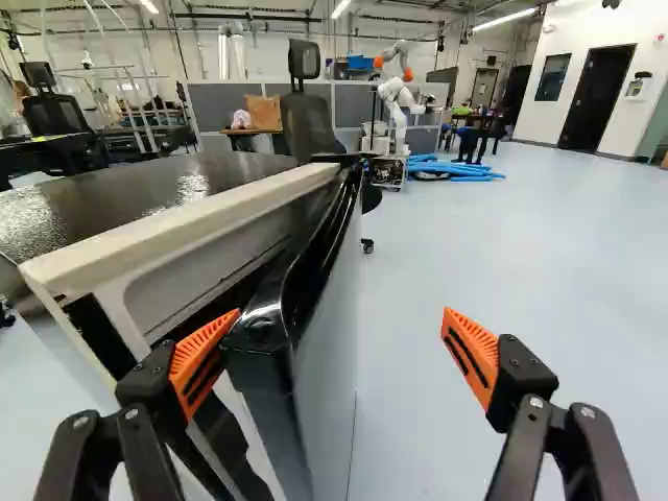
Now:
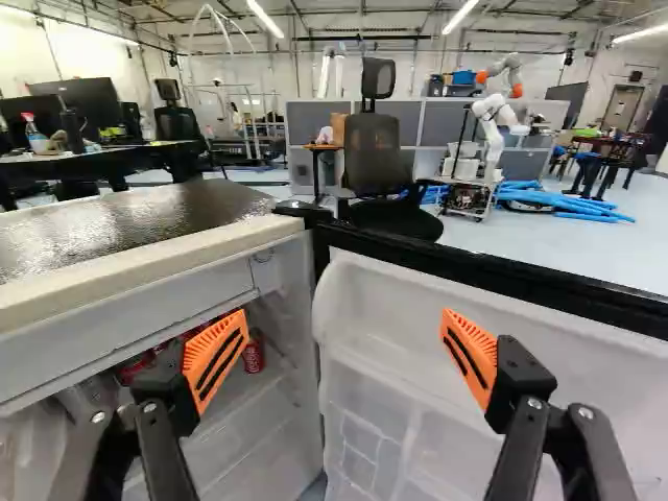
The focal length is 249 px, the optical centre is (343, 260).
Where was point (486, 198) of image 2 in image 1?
[401, 171]
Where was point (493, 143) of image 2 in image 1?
[398, 122]
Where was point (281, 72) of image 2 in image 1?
[160, 52]
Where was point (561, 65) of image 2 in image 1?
[435, 51]
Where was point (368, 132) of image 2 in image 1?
[303, 112]
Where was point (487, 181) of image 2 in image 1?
[399, 155]
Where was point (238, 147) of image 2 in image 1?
[127, 140]
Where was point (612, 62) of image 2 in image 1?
[473, 48]
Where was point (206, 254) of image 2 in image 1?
[299, 185]
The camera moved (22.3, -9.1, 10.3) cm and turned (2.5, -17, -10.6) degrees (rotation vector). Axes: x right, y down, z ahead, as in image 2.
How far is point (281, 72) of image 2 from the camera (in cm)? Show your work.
Match in image 1: (160, 52)
Lens distortion: small
With the camera's turn undone = (160, 52) rotated by (-2.5, 17, 10.6) degrees = (291, 75)
Disparity in x = 291 - 281 = 10 px
Pixels from centre = 291 - 343 = -52 px
Depth = (focal length * move right - pixels from centre * move ahead) / disparity = (249 * 22.3 - (-52) * 10.3) / 10 = (5552.7 - (-535.6)) / 10 = 6088.3 / 10 = 608.8 cm
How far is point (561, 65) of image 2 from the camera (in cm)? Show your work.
Match in image 1: (435, 51)
Lens distortion: too large to triangulate
Estimated depth ≈ 580.3 cm
